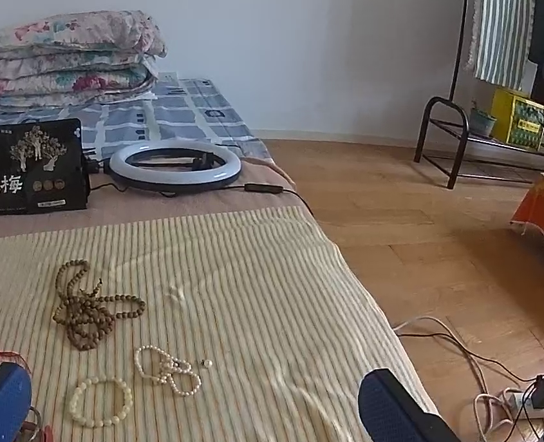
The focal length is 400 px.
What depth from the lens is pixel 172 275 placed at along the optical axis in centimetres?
47.6

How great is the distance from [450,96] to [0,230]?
1909 mm

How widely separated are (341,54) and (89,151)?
4.895 feet

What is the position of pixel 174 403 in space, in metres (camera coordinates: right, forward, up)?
(-0.084, 0.324, -0.165)

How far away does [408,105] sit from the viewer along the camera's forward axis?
7.056 feet

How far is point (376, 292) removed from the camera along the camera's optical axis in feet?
3.454

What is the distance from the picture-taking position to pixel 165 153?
0.819m

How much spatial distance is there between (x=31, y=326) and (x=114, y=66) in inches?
42.69

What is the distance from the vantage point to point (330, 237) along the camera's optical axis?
4.174 feet

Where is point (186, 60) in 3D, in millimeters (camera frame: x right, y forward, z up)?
(-368, 1706, 752)

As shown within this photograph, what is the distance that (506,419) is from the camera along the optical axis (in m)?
0.683

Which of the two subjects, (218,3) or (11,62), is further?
(218,3)

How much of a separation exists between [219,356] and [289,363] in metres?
0.072

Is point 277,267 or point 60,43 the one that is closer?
point 277,267

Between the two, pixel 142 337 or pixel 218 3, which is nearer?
pixel 142 337

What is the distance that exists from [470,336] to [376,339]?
0.670 m

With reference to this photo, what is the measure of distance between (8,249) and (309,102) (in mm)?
1755

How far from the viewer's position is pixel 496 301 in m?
1.075

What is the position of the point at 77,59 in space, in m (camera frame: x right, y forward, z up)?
(-0.621, 1.135, 0.558)

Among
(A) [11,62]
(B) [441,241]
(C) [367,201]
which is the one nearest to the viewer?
(A) [11,62]

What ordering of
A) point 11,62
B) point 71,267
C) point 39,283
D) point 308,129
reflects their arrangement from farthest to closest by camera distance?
1. point 308,129
2. point 11,62
3. point 71,267
4. point 39,283

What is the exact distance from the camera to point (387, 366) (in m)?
0.401

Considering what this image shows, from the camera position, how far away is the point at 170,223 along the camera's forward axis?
577 mm
